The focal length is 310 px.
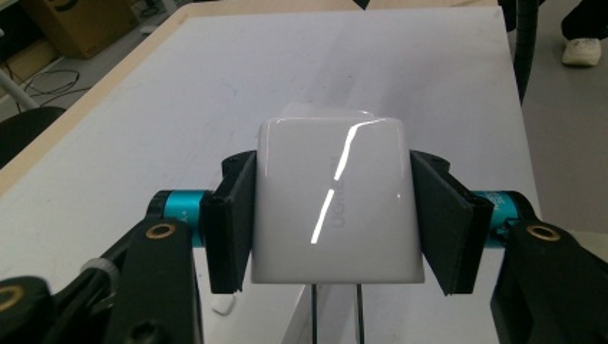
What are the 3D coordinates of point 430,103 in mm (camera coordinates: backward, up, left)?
(-312, 69, -127)

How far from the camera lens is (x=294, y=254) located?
92 millimetres

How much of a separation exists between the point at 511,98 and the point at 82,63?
2.613 meters

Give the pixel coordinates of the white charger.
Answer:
(337, 199)

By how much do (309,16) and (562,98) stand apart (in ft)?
3.525

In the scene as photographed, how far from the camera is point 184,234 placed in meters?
0.070

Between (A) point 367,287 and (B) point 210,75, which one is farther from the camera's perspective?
(B) point 210,75

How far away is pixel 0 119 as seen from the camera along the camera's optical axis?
1770mm

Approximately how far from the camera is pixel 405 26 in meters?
0.416

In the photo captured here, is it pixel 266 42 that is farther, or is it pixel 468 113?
pixel 266 42

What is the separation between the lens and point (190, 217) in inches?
3.24

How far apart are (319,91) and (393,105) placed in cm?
8.7

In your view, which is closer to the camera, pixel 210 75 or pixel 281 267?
pixel 281 267

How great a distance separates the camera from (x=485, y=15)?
40.0cm

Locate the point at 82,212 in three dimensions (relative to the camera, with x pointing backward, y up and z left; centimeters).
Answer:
(-29.9, -3.9, 21.5)

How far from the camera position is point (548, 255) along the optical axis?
63 millimetres

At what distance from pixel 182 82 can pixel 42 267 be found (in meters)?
0.263

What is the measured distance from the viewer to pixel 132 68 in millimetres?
484
